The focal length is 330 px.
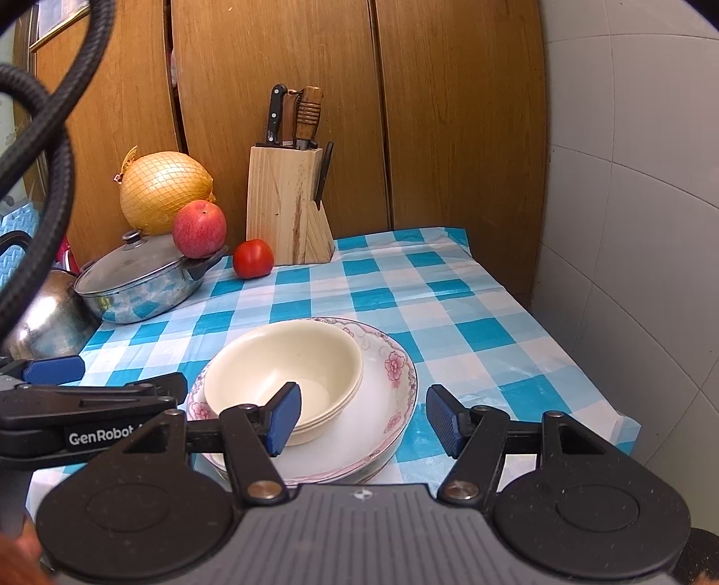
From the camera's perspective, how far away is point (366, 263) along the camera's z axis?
570 millimetres

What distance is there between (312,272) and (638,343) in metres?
0.609

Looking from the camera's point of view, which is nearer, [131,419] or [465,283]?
[131,419]

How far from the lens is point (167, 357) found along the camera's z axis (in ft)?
1.244

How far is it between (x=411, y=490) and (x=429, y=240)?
62.6cm

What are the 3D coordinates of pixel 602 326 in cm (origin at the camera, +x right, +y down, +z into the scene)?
(49.2, 2.7, 55.9)

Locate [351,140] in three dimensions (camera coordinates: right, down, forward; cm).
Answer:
(-2.1, -32.6, 57.5)

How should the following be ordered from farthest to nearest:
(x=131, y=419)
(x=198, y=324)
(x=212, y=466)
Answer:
(x=198, y=324)
(x=212, y=466)
(x=131, y=419)

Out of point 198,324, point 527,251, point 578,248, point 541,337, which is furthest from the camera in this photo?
point 527,251

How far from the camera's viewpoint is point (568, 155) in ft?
1.841

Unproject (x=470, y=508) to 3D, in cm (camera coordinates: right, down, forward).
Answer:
(2.0, 3.6, 5.3)

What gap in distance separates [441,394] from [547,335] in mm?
311

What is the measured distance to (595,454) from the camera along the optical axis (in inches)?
2.51

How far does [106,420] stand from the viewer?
8.9 cm

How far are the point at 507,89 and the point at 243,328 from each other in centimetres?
67.4

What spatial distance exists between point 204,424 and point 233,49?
0.647 m

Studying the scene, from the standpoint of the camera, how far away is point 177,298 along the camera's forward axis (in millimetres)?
476

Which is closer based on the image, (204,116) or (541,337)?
(541,337)

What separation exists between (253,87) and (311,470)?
60.9 centimetres

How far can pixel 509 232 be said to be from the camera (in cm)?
71.9

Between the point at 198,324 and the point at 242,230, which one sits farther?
the point at 242,230

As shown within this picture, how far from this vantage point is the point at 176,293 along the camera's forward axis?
466 mm

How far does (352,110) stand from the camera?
543 mm
